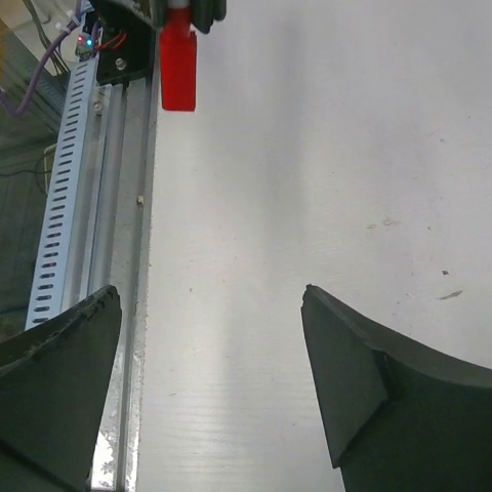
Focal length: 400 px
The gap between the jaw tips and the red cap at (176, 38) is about 88 mm.
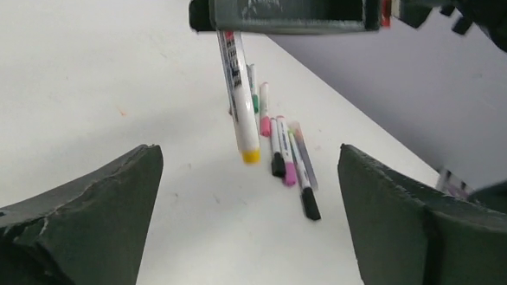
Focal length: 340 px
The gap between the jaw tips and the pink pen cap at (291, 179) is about 262 mm.
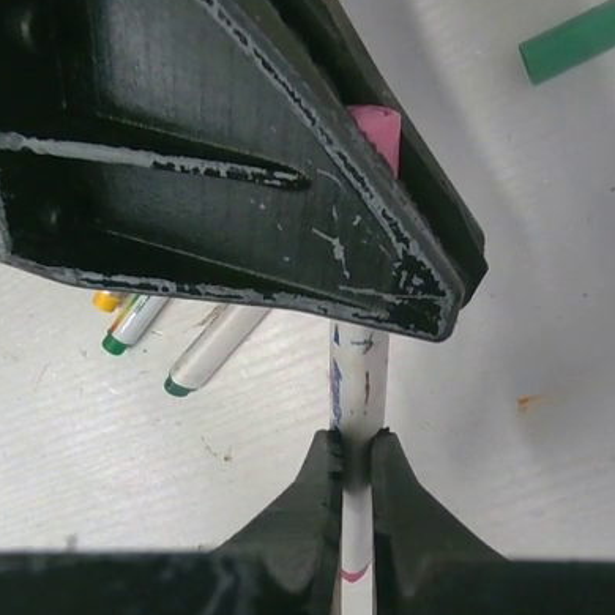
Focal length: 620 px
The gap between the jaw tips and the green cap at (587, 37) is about 134 mm.
